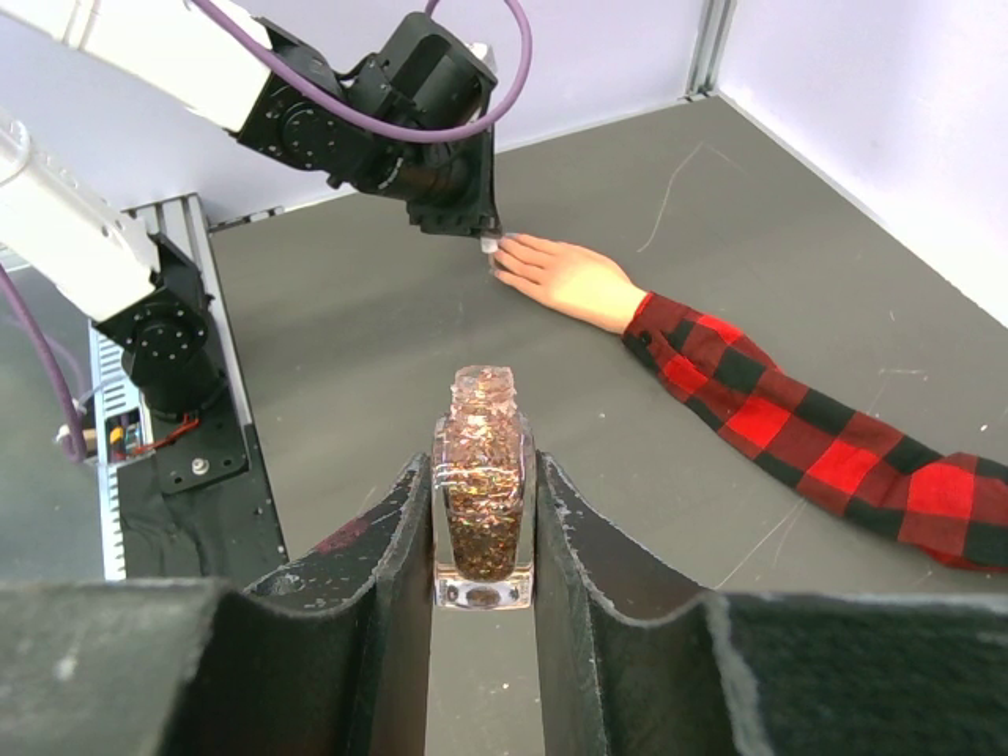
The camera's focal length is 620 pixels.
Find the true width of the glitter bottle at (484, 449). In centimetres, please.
2.0
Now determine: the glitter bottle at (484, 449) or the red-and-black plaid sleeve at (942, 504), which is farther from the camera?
red-and-black plaid sleeve
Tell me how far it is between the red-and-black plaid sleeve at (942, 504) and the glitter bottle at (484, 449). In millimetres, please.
452
